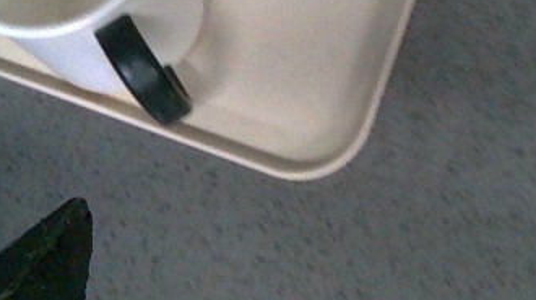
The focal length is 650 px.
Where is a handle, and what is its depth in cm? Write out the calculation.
Position in the image: (153, 83)
Edges: (107, 24), (180, 117)
Apparent span = sqrt((180 - 107)^2 + (117 - 24)^2) = 118 px
Actual span: about 4.9 cm
Depth = focal length * actual span / apparent span = 650 * 4.9 / 118 = 27.0 cm
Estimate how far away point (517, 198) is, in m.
0.29
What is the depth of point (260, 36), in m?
0.33
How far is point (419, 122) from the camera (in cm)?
30.8
